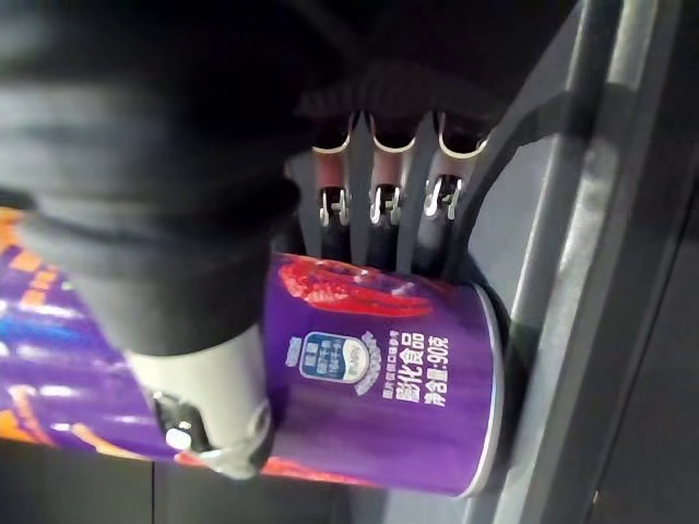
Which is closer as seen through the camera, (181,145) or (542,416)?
(181,145)

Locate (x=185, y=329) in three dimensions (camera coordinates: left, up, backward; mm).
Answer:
(29, -10, -61)

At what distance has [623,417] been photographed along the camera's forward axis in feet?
0.40

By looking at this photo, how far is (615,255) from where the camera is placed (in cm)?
10.7

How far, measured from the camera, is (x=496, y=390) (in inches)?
4.73

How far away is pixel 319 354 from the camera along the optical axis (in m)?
0.11

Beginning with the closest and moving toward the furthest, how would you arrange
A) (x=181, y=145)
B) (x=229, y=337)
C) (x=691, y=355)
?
1. (x=181, y=145)
2. (x=229, y=337)
3. (x=691, y=355)

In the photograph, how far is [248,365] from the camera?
0.249 ft

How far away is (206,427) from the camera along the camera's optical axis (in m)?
0.08

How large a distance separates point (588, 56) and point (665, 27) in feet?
0.07

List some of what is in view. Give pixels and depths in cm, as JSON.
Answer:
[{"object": "chips", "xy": [376, 382], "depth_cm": 11.4}]

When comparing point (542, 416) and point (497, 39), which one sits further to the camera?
point (542, 416)

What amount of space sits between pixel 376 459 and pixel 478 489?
0.05m

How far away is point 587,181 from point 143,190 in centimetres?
12.8

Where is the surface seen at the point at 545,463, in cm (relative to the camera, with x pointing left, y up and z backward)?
(-7.7, -7.1, -12.3)

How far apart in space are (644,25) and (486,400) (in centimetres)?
12.7

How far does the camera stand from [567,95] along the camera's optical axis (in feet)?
0.36

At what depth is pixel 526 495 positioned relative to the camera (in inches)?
4.99
